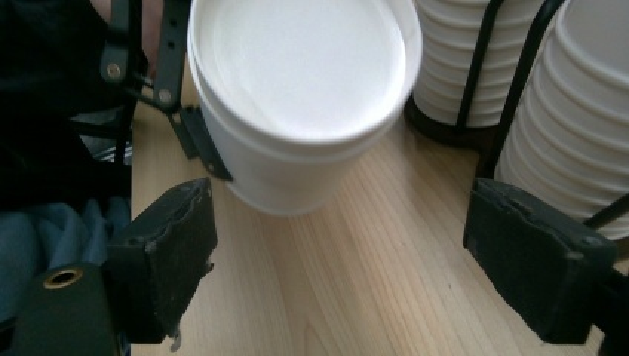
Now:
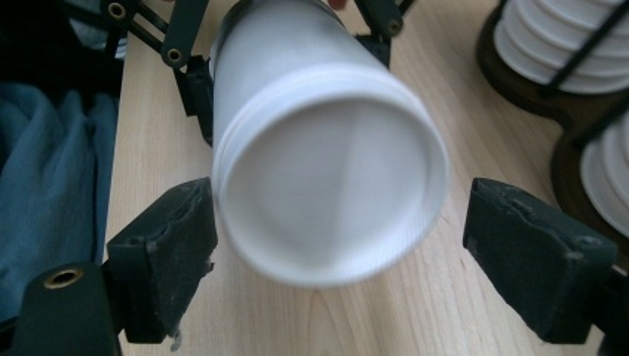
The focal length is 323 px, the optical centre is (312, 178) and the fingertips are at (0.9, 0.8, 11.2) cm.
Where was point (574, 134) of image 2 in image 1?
[485, 158]
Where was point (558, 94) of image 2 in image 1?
[467, 130]
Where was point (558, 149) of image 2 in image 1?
[478, 171]
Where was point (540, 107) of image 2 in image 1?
[458, 142]
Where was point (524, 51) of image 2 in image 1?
[434, 105]
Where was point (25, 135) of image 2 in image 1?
[62, 243]
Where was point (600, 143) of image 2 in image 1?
[499, 162]
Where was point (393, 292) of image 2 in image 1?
[370, 314]
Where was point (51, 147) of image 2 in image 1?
[80, 250]
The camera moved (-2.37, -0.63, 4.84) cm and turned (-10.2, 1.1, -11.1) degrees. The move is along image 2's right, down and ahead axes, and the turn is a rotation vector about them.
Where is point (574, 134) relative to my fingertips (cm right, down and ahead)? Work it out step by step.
In image 1: (485, 158)
Lens distortion: small
Corrected for the turn = (485, 158) rotated by (10.2, -1.1, 11.1) degrees = (486, 134)
Parallax in x = 486 − 574 = -88 px
Pixels from centre = 486 − 312 = 174 px
Depth = (focal length × move right − pixels from centre × move ahead) / parallax = (323 × (-2.37) − 174 × 4.84) / (-88) = (-765.51 − 842.16) / (-88) = -1607.67 / (-88) = 18.3 cm
Right of the camera ≈ 15.0 cm
Down from the camera ≈ -2.6 cm
From the fingertips = (right, down, depth) − fingertips = (15.0, -2.6, 18.3) − (0.9, 0.8, 11.2) = (14.1, -3.4, 7.1) cm
Between the fingers? no
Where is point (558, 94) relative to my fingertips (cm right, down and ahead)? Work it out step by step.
In image 1: (467, 130)
Lens distortion: small
Corrected for the turn = (467, 130) rotated by (10.2, -1.1, 11.1) degrees = (477, 102)
Parallax in x = 477 − 558 = -81 px
Pixels from centre = 477 − 312 = 165 px
Depth = (focal length × move right − pixels from centre × move ahead) / parallax = (323 × (-2.37) − 165 × 4.84) / (-81) = (-765.51 − 798.6) / (-81) = -1564.11 / (-81) = 19.3 cm
Right of the camera ≈ 14.9 cm
Down from the camera ≈ -5.1 cm
From the fingertips = (right, down, depth) − fingertips = (14.9, -5.1, 19.3) − (0.9, 0.8, 11.2) = (14.0, -5.9, 8.1) cm
Between the fingers? no
